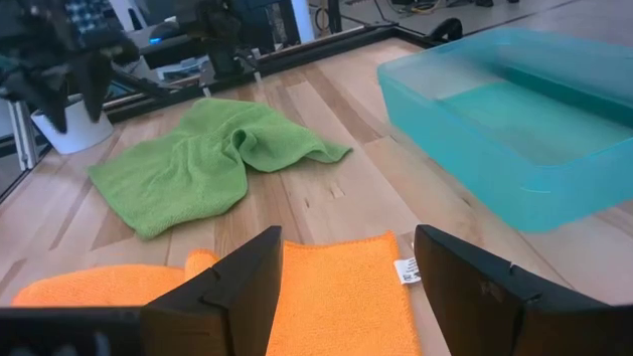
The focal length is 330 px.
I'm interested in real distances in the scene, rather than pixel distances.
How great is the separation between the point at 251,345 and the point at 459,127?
9.43 inches

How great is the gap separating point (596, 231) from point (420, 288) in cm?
12.9

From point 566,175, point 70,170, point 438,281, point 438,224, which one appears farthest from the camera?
point 70,170

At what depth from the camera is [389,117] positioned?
0.410 metres

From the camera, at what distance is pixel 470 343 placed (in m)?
0.075

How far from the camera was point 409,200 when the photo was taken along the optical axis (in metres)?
0.291

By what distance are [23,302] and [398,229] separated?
0.998ft

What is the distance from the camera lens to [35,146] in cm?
58.6

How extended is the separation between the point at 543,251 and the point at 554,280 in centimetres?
2.3

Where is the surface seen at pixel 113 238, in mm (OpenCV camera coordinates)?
(-215, 64, 344)

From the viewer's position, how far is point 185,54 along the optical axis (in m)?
0.973

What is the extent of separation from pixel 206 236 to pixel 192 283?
10.30 inches

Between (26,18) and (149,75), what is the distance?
587mm

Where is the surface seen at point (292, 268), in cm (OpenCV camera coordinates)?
(-1.9, 7.0, 25.6)

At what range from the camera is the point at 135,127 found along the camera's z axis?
2.032ft

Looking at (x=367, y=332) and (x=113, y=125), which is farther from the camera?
(x=113, y=125)

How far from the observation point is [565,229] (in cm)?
23.0

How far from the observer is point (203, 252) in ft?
0.945

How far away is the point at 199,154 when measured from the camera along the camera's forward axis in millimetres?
421

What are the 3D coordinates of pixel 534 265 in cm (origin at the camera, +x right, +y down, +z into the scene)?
(14.5, 5.8, 21.3)

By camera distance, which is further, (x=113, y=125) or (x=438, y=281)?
(x=113, y=125)

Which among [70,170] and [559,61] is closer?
[559,61]

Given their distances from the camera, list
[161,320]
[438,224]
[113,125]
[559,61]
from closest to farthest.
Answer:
[161,320] → [438,224] → [559,61] → [113,125]
